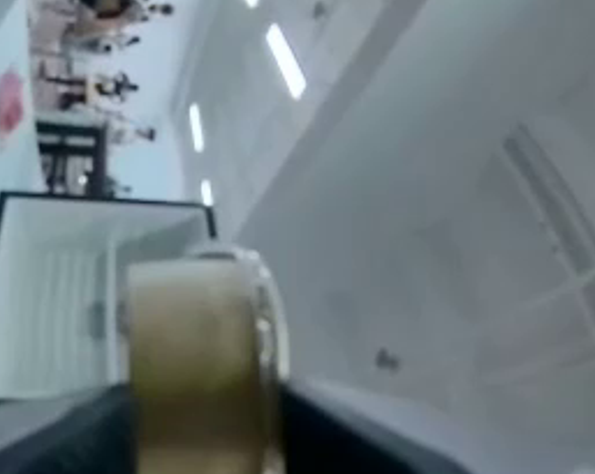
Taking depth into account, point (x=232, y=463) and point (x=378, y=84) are 1.75 metres apart.
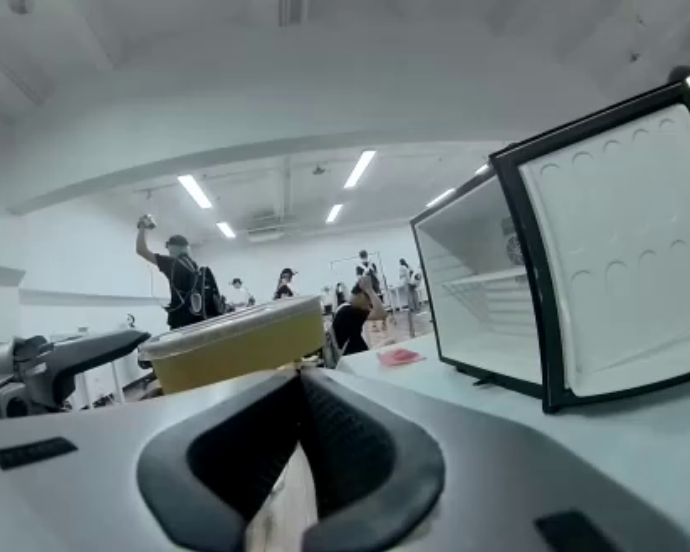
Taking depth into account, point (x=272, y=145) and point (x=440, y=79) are 1.65 metres apart.
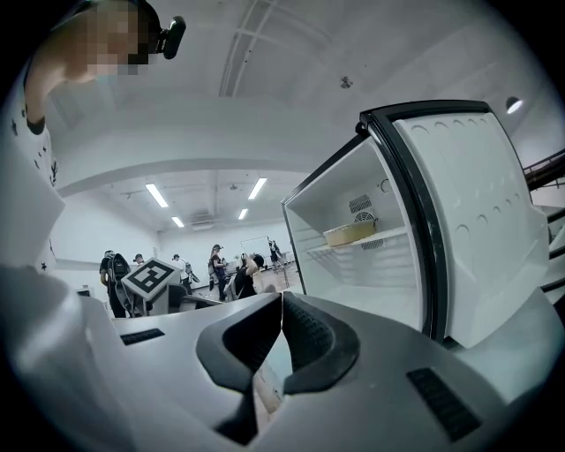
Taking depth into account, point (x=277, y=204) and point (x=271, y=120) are 3.08 metres apart.
